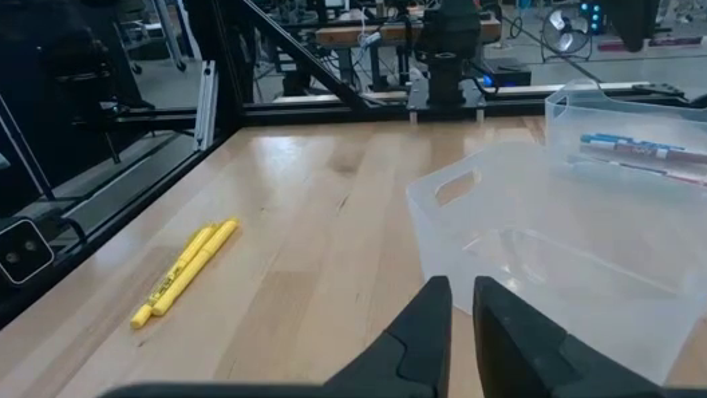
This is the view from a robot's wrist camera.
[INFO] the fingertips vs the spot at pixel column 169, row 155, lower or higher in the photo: lower
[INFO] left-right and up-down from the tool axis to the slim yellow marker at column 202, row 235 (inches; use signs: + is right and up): [-8.5, -3.5]
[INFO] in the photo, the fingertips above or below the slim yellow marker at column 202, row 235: below
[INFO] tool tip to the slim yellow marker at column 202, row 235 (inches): 14.5
